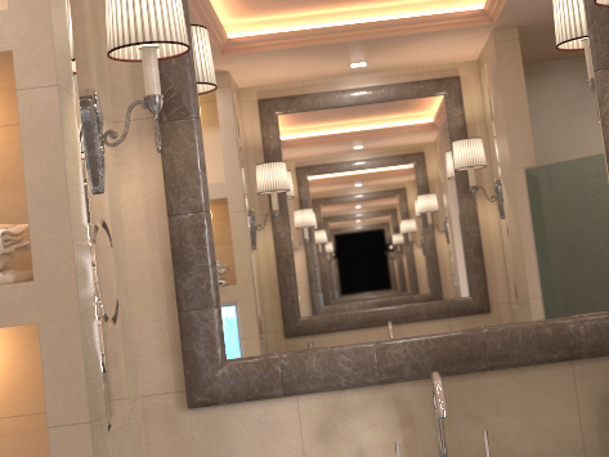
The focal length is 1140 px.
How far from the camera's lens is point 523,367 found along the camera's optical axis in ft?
8.63

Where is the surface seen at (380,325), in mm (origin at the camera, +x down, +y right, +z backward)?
(221, 176, -2633)

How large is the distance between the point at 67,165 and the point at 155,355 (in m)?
0.63

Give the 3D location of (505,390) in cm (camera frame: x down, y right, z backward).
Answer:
(37, 46, -263)

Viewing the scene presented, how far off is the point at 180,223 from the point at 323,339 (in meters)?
0.42

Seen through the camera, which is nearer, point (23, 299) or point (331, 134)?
point (23, 299)

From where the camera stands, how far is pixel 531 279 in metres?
2.62

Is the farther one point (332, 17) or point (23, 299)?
point (332, 17)

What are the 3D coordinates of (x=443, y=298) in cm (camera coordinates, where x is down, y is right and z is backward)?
(16, 32, -263)

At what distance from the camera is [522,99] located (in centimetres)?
265

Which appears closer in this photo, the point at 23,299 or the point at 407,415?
the point at 23,299

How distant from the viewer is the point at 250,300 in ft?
8.69

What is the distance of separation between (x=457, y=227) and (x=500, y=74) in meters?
0.38

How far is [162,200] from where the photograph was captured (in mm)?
2690

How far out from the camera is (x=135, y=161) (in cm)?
270

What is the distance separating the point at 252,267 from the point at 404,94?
535 mm

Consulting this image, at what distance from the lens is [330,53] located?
2671 millimetres

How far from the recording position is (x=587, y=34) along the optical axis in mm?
2644

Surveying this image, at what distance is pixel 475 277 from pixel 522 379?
0.85 feet

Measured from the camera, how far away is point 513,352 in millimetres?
2596

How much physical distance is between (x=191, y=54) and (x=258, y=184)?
344 mm
